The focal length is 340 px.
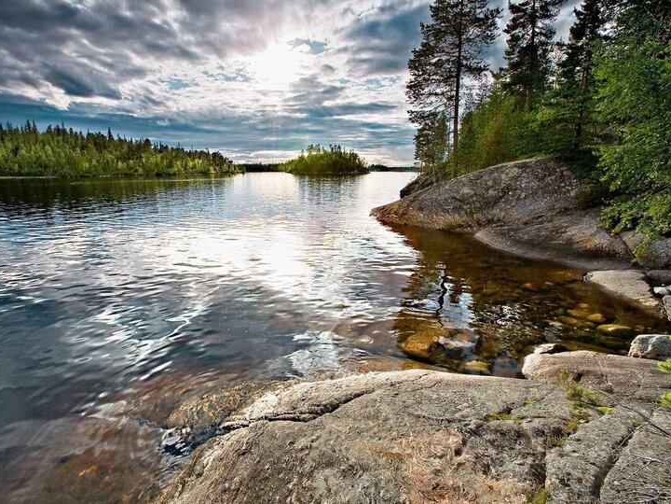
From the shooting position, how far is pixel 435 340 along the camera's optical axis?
8243 millimetres

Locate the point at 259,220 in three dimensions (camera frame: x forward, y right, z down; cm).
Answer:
(2883, -644, -263)

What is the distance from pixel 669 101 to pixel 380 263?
412 inches

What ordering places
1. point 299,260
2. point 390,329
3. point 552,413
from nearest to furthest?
1. point 552,413
2. point 390,329
3. point 299,260

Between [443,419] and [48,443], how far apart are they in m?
5.66

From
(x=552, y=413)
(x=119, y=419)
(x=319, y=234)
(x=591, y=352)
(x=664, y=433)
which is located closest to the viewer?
(x=664, y=433)

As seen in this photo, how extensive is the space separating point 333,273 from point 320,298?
2.93 metres

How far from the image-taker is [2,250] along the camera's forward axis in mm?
16251

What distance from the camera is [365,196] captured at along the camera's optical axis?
2337 inches

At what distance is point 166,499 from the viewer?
13.2 ft

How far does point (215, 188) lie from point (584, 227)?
74.0m

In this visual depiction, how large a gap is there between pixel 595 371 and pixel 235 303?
8726 millimetres

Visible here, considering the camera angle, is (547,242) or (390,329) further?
(547,242)

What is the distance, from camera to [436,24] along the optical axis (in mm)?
27677

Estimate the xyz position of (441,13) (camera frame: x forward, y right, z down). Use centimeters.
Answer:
(2712, 828, -1869)

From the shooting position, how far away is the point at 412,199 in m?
28.1

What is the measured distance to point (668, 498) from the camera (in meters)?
2.44

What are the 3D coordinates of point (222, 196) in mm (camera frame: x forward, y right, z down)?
(54825, -18270, -8917)

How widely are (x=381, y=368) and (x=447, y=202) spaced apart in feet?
64.6

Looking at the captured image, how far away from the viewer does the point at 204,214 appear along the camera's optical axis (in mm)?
32726

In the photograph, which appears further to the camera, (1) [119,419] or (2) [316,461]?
(1) [119,419]

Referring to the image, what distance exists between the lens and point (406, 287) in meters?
12.3

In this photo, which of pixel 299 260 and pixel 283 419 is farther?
pixel 299 260
